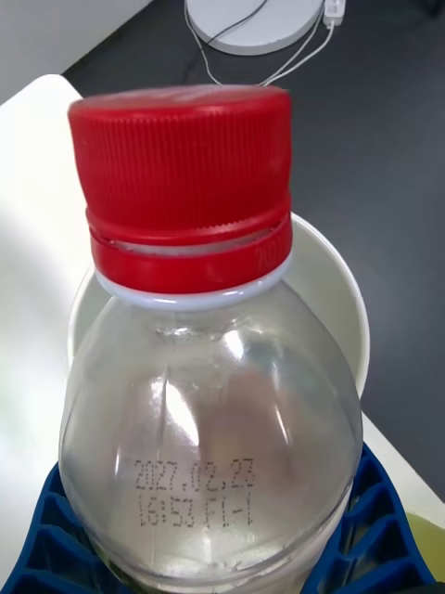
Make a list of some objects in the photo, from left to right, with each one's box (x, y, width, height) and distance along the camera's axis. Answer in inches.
white bowl: [68, 213, 302, 183], 11.3 in
white round base: [186, 0, 137, 56], 57.1 in

